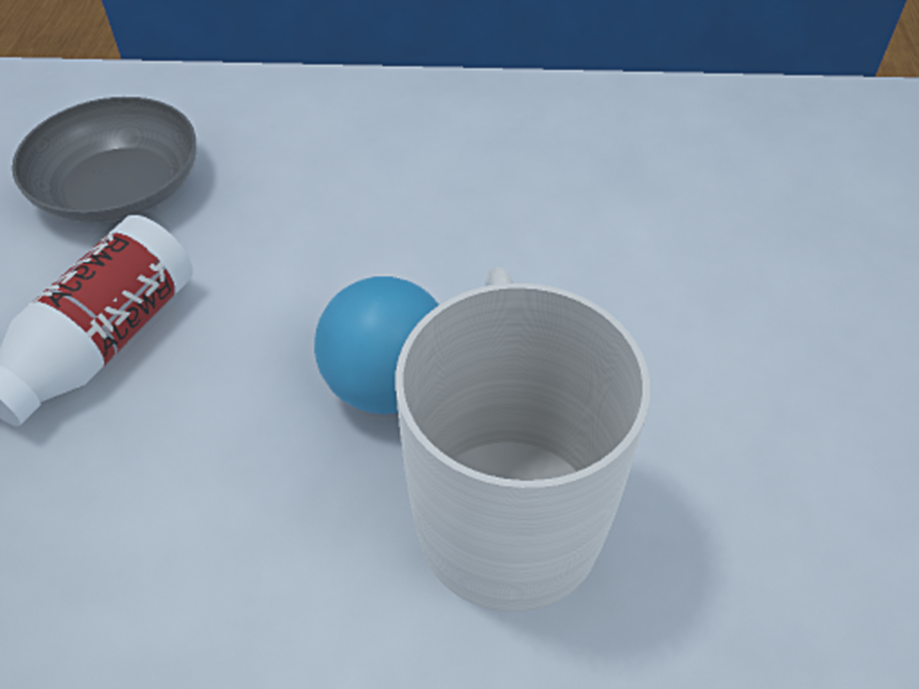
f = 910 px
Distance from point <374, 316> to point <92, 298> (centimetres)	15
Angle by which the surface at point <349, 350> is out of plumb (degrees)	41
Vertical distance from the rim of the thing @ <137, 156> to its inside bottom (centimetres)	2
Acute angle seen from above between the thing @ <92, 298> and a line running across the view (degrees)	61
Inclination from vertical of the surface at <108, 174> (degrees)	90
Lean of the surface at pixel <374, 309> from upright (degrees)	80
